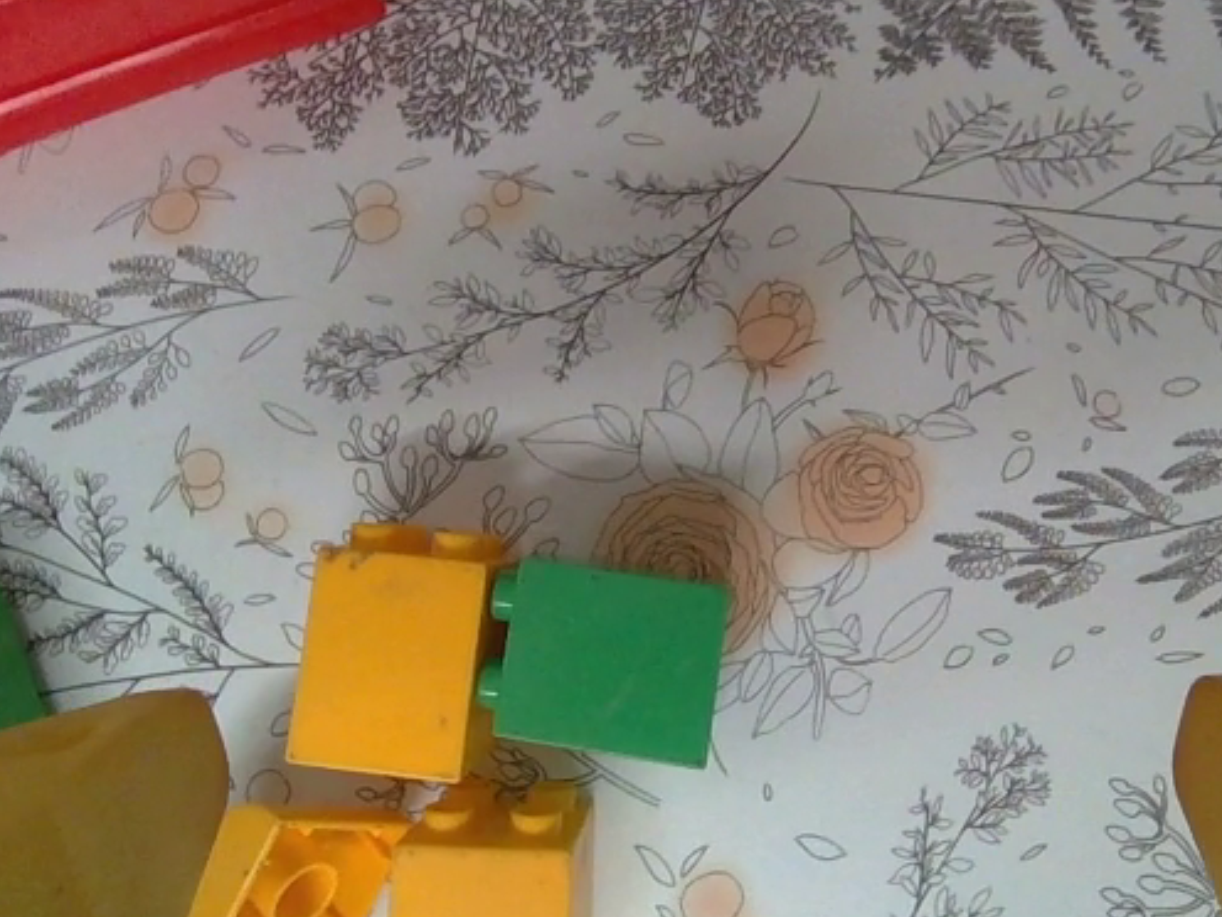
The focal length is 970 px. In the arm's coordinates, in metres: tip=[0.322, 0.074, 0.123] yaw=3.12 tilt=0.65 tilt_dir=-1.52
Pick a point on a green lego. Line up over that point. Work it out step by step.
Green lego: at (609, 669)
Going straight down, the gripper lands at: (721, 659)
Offset right in the image ≈ -0.020 m
Offset up in the image ≈ -0.001 m
Image right, in the arm's axes = (cos(yaw), sin(yaw)) = (cos(3.12), sin(3.12)) = (-1.000, 0.022)
Image up, in the arm's axes = (-sin(yaw), cos(yaw)) = (-0.022, -1.000)
Move = offset right × image right + offset up × image up = -0.020 × (-1.000, 0.022) + (-0.001) × (-0.022, -1.000) = (0.020, 0.001) m
New position = tip + move = (0.322, 0.074) + (0.020, 0.001) = (0.342, 0.075) m
Length of the move = √(0.020² + 0.001²) = 0.02002 m
Already lined up (within 0.02 m)? 0.02002 ≥ 0.02, so no
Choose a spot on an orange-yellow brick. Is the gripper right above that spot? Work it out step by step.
Orange-yellow brick: at (400, 627)
Going straight down, the gripper lands at: (721, 659)
Offset right in the image ≈ -0.057 m
Offset up in the image ≈ 0.007 m
Image right, in the arm's axes = (cos(yaw), sin(yaw)) = (cos(3.12), sin(3.12)) = (-1.000, 0.022)
Image up, in the arm's axes = (-sin(yaw), cos(yaw)) = (-0.022, -1.000)
Move = offset right × image right + offset up × image up = -0.057 × (-1.000, 0.022) + 0.007 × (-0.022, -1.000) = (0.057, -0.008) m
New position = tip + move = (0.322, 0.074) + (0.057, -0.008) = (0.379, 0.066) m
Length of the move = √(0.057² + (-0.008)²) = 0.058 m
Lined up (within 0.02 m)? 0.058 ≥ 0.02, so no
